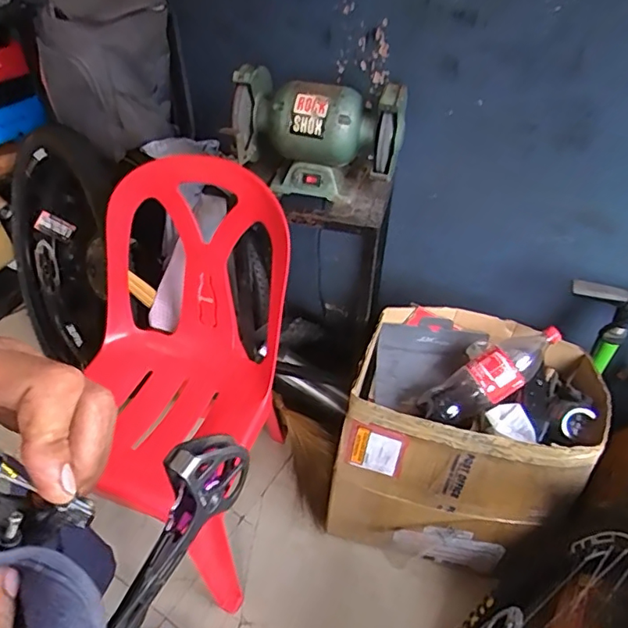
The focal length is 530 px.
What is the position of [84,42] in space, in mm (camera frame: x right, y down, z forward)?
(-470, -557, 1086)

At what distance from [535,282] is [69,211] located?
4.270 feet

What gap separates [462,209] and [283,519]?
0.827 m

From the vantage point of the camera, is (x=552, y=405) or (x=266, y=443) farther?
(x=266, y=443)

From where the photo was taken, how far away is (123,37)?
3.608 ft

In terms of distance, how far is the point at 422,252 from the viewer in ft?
4.105

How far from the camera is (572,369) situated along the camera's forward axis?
42.27 inches

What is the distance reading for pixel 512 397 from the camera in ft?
3.374

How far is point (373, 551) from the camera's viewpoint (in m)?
1.213

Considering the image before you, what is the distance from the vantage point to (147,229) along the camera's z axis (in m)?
1.388

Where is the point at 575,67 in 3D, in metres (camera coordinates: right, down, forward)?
(0.416, -0.393, 0.844)

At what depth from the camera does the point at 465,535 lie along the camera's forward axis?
107.0 cm

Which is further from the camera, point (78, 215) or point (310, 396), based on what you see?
point (78, 215)

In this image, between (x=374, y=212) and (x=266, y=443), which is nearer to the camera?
(x=374, y=212)

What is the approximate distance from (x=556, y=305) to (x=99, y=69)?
108.0 cm

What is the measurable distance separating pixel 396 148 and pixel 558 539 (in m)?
0.861

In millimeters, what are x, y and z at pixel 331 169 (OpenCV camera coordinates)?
(33, -268, 980)

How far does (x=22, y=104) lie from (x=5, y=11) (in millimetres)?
236

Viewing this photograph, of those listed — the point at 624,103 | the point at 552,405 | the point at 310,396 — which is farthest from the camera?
the point at 310,396

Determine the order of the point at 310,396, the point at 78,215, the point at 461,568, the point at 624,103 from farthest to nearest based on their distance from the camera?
the point at 78,215
the point at 310,396
the point at 461,568
the point at 624,103

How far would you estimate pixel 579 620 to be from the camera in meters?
0.868

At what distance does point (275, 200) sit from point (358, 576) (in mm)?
845

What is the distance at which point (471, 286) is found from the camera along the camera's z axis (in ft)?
4.013
